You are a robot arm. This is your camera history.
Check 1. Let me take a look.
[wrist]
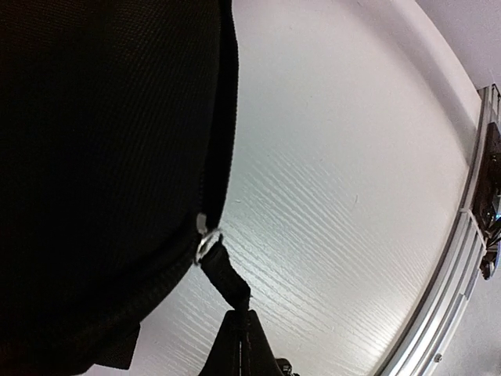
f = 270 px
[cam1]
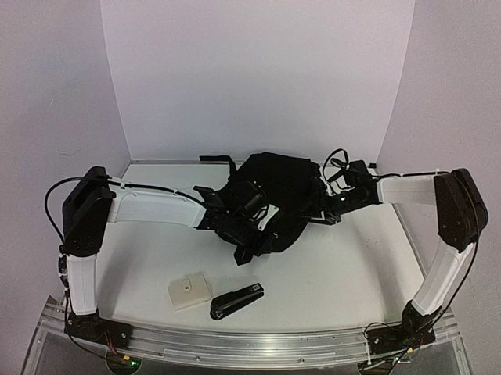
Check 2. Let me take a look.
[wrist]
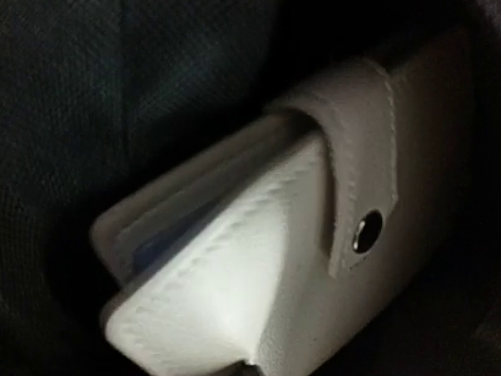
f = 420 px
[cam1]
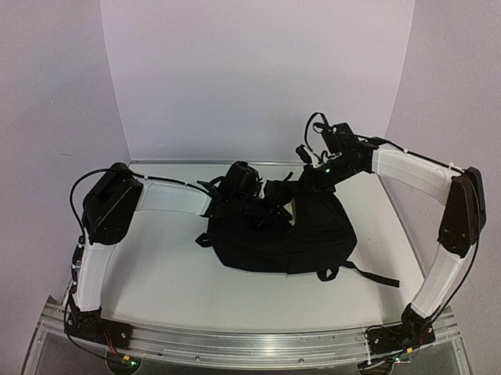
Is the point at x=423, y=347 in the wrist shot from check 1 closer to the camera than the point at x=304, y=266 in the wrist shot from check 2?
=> No
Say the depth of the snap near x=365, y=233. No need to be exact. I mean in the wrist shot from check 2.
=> About 3 inches
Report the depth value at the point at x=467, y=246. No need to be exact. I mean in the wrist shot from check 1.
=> About 10 inches
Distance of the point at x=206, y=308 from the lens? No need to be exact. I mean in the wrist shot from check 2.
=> About 3 inches
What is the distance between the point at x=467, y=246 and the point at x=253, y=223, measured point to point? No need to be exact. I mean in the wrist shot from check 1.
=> About 12 inches
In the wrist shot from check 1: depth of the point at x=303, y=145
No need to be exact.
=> About 8 inches
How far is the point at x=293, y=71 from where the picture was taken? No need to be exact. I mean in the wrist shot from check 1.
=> About 8 inches
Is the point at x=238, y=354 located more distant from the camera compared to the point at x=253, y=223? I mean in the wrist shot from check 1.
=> No
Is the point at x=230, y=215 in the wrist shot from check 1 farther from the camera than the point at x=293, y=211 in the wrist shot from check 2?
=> Yes
